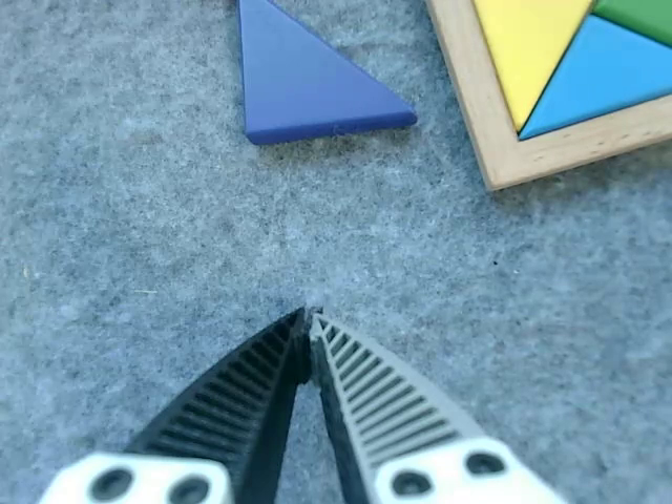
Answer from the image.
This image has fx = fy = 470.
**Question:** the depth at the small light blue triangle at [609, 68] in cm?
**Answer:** Maybe 11.4 cm.

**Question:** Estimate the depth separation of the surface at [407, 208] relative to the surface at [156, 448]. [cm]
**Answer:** Around 5.0 cm deeper.

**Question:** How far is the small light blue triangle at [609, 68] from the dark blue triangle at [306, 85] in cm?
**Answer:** It comes to 7.5 cm.

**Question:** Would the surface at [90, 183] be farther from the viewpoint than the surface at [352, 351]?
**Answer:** yes

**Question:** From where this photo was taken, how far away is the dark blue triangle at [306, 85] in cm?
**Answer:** I'd say 12.9 cm.

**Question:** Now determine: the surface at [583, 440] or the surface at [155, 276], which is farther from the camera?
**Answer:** The surface at [155, 276], I'd say.

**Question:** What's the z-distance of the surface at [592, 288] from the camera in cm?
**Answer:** The depth is 12.2 cm.

